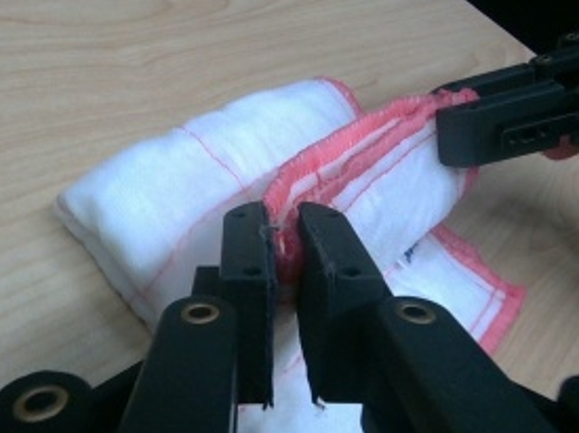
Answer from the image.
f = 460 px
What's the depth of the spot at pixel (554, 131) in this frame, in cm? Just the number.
17.0

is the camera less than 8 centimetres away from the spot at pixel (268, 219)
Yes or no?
No.

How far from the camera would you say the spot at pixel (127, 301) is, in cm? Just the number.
13.8

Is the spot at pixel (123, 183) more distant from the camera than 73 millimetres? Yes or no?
Yes.

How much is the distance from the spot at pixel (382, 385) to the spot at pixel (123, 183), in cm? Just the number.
10.0

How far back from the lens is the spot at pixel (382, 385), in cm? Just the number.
7.0

